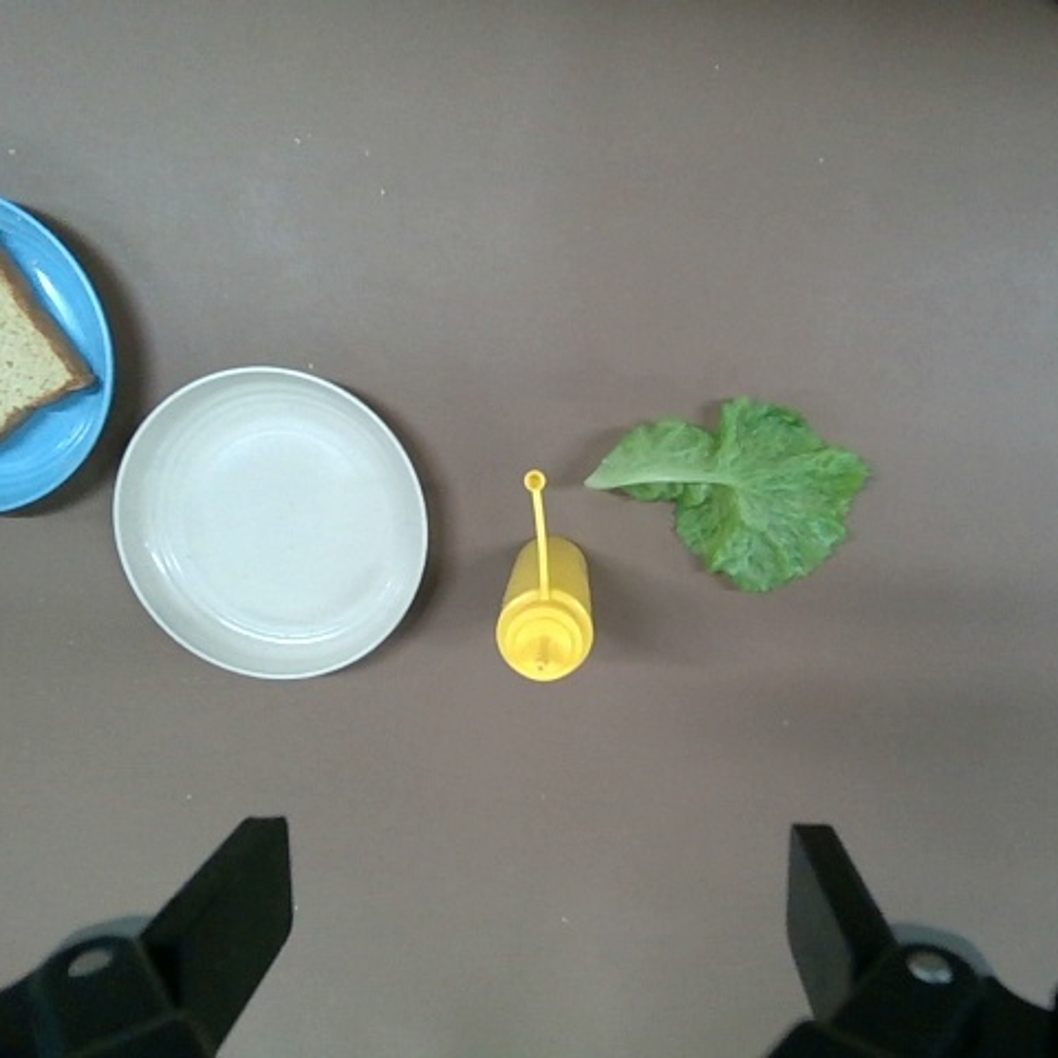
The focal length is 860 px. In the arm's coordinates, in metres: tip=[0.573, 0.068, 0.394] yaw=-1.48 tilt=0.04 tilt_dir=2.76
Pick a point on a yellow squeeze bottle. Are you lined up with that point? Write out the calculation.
Yellow squeeze bottle: at (545, 616)
Where the gripper would land: (592, 530)
Offset right in the picture ≈ -0.020 m
Offset up in the picture ≈ -0.018 m
Picture right, in the arm's axes = (cos(yaw), sin(yaw)) = (cos(-1.48), sin(-1.48)) = (0.091, -0.996)
Picture up, in the arm's axes = (-sin(yaw), cos(yaw)) = (0.996, 0.091)
Move = offset right * picture right + offset up * picture up = -0.020 * (0.091, -0.996) + (-0.018) * (0.996, 0.091) = (-0.020, 0.018) m
New position = tip + move = (0.573, 0.068) + (-0.020, 0.018) = (0.553, 0.086) m
Distance to move = sqrt((-0.020)^2 + 0.018^2) = 0.027 m
Lined up (within 0.02 m)? 0.027 >= 0.02, so no
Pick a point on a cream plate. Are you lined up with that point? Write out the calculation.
Cream plate: at (267, 501)
Where the gripper would land: (592, 530)
Offset right in the picture ≈ -0.208 m
Offset up in the picture ≈ 0.023 m
Picture right, in the arm's axes = (cos(yaw), sin(yaw)) = (cos(-1.48), sin(-1.48)) = (0.091, -0.996)
Picture up, in the arm's axes = (-sin(yaw), cos(yaw)) = (0.996, 0.091)
Move = offset right * picture right + offset up * picture up = -0.208 * (0.091, -0.996) + 0.023 * (0.996, 0.091) = (0.004, 0.209) m
New position = tip + move = (0.573, 0.068) + (0.004, 0.209) = (0.577, 0.277) m
Distance to move = sqrt(0.004^2 + 0.209^2) = 0.209 m
Lined up (within 0.02 m)? 0.209 >= 0.02, so no
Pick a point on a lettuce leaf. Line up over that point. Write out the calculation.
Lettuce leaf: at (761, 490)
Where the gripper would land: (592, 530)
Offset right in the picture ≈ 0.106 m
Offset up in the picture ≈ 0.027 m
Picture right, in the arm's axes = (cos(yaw), sin(yaw)) = (cos(-1.48), sin(-1.48)) = (0.091, -0.996)
Picture up, in the arm's axes = (-sin(yaw), cos(yaw)) = (0.996, 0.091)
Move = offset right * picture right + offset up * picture up = 0.106 * (0.091, -0.996) + 0.027 * (0.996, 0.091) = (0.037, -0.103) m
New position = tip + move = (0.573, 0.068) + (0.037, -0.103) = (0.610, -0.035) m
Distance to move = sqrt(0.037^2 + (-0.103)^2) = 0.109 m
Lined up to begin with (within 0.02 m)? 0.109 >= 0.02, so no
